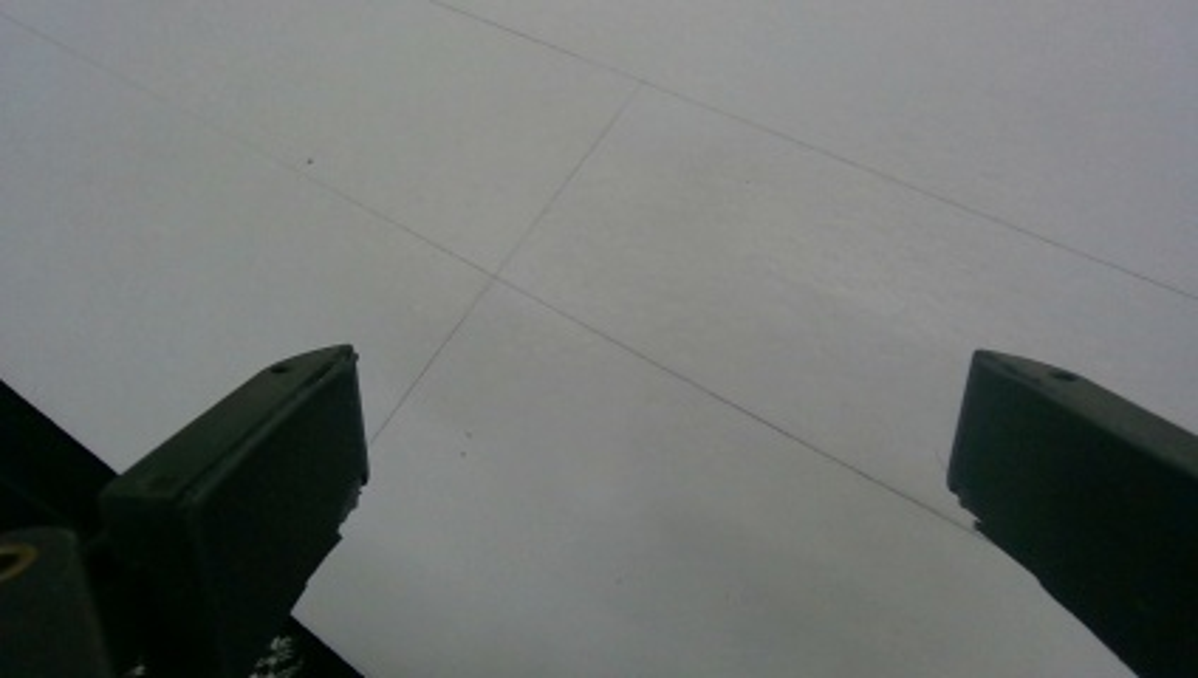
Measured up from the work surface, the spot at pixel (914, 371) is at 0.0 cm.
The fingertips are 6.2 cm off the work surface.
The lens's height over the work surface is 16.9 cm.
